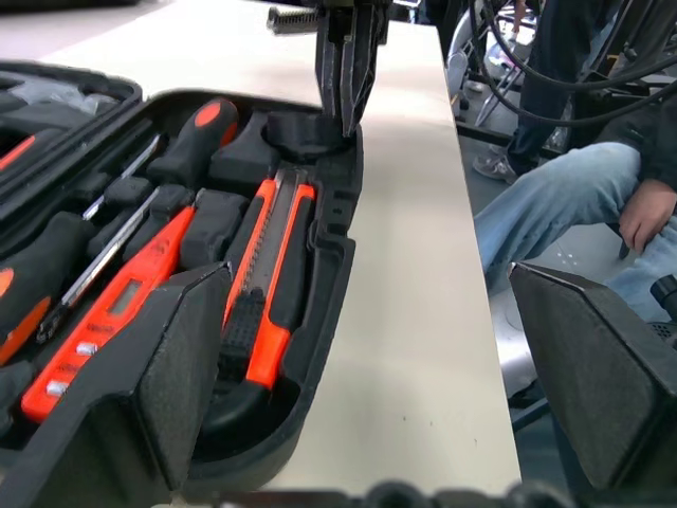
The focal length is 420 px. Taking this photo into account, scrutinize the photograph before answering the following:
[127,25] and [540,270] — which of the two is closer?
[540,270]

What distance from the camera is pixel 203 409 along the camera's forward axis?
8.4cm

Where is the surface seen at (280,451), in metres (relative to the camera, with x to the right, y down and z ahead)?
(-0.016, 0.055, 0.116)

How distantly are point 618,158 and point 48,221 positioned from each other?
96.7 cm

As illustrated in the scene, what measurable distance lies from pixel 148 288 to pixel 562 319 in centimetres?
13.6

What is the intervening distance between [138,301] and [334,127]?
155mm

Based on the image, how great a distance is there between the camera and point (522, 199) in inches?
34.72

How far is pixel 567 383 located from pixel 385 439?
0.08 m

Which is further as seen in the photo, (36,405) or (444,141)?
(444,141)

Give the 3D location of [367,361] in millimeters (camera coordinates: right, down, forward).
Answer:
(12, 42, 164)

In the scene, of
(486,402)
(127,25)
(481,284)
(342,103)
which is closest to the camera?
(486,402)

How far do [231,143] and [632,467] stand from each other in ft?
0.76

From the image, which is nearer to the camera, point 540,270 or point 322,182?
point 540,270

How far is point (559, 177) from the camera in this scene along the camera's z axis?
2.802 ft

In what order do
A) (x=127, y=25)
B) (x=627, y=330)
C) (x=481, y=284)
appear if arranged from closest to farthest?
(x=627, y=330)
(x=481, y=284)
(x=127, y=25)

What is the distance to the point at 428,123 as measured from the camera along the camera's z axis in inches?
14.04

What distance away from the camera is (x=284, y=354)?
0.450 ft

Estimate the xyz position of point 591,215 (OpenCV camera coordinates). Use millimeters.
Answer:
(528, -84, 858)

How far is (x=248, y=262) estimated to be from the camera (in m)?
0.17

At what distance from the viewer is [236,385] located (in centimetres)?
13.5

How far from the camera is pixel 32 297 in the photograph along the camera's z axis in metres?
0.15

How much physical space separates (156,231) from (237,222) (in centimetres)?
3.5

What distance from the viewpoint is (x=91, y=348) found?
0.13 metres
